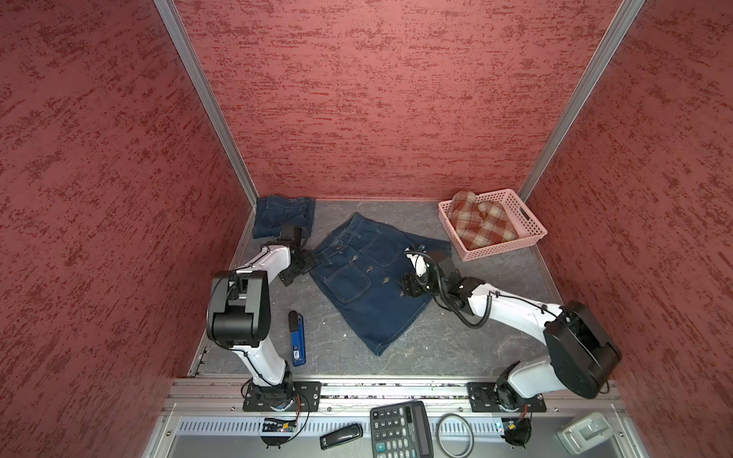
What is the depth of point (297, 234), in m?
0.818
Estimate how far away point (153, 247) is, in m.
0.697
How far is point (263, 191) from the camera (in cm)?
124.9
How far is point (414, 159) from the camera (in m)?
1.101
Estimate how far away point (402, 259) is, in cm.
103.6
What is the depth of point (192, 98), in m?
0.852
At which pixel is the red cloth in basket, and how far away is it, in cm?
(470, 219), 107.0 cm
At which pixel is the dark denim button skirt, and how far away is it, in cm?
(268, 207), 113.5 cm
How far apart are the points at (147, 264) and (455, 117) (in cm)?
100.4
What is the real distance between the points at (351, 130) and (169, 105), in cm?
53.4
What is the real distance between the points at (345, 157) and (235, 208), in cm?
48.9
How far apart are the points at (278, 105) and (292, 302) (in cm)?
66.4
